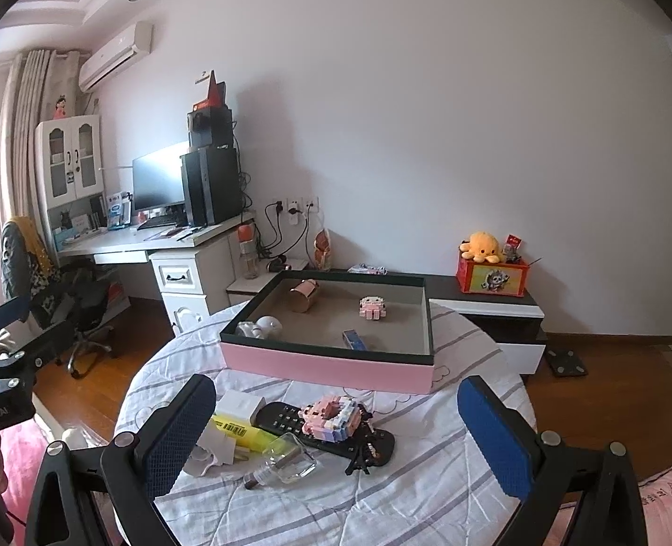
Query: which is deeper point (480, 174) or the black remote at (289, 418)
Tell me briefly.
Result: Farther: point (480, 174)
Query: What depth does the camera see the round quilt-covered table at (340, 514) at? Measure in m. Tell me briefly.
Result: 0.180 m or so.
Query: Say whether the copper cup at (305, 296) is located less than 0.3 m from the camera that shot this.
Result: No
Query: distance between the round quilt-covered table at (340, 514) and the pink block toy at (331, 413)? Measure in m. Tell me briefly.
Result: Estimated: 0.103 m.
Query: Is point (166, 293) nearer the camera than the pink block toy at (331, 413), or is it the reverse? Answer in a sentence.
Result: The closer one is the pink block toy at (331, 413).
